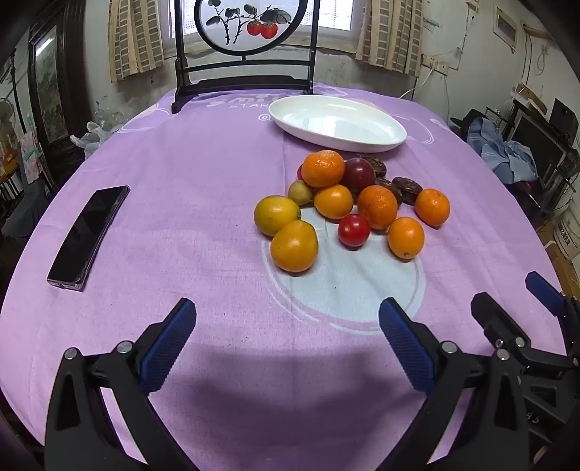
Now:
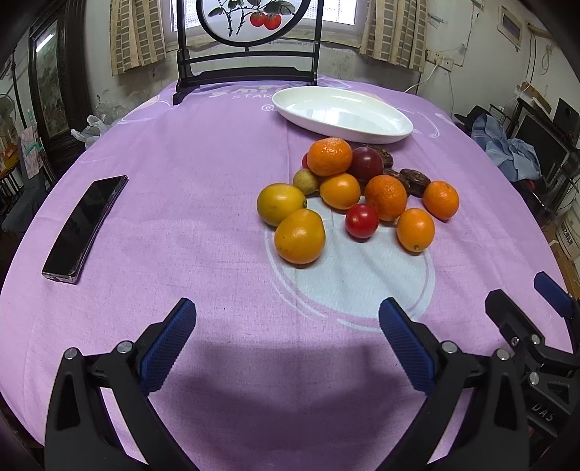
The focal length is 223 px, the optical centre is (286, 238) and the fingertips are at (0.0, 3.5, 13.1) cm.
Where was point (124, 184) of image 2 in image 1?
[126, 194]
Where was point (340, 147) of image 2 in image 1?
[332, 160]
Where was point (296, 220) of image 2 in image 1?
[291, 232]
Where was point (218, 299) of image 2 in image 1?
[219, 306]
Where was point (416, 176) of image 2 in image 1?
[408, 185]
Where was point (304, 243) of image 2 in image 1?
[298, 253]
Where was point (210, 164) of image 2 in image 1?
[209, 175]
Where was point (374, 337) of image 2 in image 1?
[364, 340]
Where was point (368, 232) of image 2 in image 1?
[360, 241]
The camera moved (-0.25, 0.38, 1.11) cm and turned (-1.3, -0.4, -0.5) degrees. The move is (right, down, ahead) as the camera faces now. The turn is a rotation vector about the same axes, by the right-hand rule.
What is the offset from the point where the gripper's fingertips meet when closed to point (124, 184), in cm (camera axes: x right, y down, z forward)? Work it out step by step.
Same point in image 1: (126, 194)
Lens distortion: too large to triangulate
Estimated depth ≈ 22.5 cm
Right of the camera ≈ -20.9 cm
Down from the camera ≈ -6.9 cm
From the fingertips = (right, down, depth) - fingertips = (-20.9, -6.9, 22.5) - (0.0, 3.5, 13.1) = (-20.9, -10.4, 9.4) cm
Would closing now pinch that exact spot? no
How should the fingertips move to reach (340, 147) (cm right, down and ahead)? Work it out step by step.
Same point in image 1: (332, 160)
Lens distortion: small
Without the rotation = (332, 160) rotated by (1.3, 0.4, 0.5) degrees = (335, 155)
Disparity in y = 155 - 147 = 8 px, too small to triangulate
Estimated depth ≈ 18.4 cm
Right of the camera ≈ 4.8 cm
Down from the camera ≈ -8.1 cm
From the fingertips = (right, down, depth) - fingertips = (4.8, -8.1, 18.4) - (0.0, 3.5, 13.1) = (4.8, -11.6, 5.3) cm
Would closing now pinch that exact spot? no
